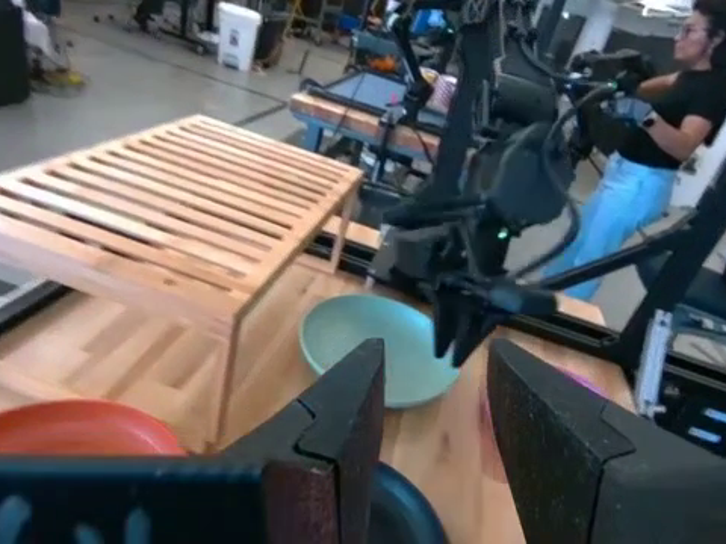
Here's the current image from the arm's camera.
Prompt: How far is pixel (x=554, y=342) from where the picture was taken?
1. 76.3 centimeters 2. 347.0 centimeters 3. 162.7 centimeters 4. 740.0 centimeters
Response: 1

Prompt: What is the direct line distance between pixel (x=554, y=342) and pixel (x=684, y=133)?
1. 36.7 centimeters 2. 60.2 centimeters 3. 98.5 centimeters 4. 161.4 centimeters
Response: 4

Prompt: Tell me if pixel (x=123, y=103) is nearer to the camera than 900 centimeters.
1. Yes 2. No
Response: 1

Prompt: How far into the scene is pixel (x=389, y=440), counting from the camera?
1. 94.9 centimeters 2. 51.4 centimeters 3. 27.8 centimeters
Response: 2

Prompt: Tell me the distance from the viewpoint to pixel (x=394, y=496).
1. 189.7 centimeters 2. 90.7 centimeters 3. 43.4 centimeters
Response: 3

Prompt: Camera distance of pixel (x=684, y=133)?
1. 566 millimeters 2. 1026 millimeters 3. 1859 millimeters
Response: 3

